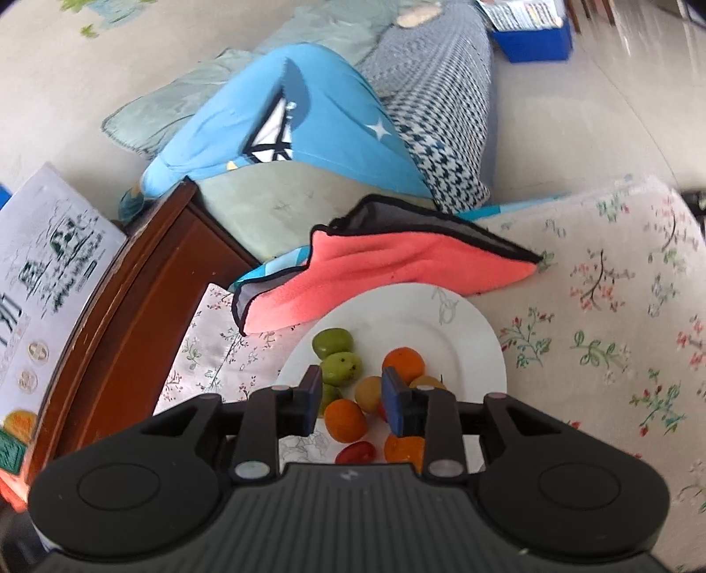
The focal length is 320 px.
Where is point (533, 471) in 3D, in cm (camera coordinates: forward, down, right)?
(5.0, 3.4, 3.7)

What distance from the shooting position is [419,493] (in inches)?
1.95

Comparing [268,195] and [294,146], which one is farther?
[268,195]

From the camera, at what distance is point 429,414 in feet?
0.266

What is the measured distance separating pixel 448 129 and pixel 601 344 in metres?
0.425

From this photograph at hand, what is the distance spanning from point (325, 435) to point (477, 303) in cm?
16.0

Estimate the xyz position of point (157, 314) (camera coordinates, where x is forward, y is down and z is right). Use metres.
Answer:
(0.398, 0.024, -0.261)

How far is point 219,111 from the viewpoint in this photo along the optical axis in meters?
0.308

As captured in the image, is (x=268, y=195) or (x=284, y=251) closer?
(x=268, y=195)

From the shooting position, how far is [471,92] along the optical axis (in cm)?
63.3

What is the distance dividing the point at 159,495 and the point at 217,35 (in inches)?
51.97

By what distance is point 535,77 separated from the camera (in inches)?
39.57

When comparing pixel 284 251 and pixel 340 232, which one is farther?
pixel 284 251

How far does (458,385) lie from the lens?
0.208 m

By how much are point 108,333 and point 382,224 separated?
0.359m

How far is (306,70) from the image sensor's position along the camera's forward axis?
0.826 ft

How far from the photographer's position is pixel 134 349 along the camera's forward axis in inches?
14.37

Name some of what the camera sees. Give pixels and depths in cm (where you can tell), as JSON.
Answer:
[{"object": "red cherry tomato", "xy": [355, 452], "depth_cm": 20.3}, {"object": "blue cloth", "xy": [309, 115], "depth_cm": 28.6}, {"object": "white plate", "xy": [468, 326], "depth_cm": 22.4}, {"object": "printed carton", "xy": [49, 273]}, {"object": "yellowish fruit", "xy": [369, 393], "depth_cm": 22.0}]
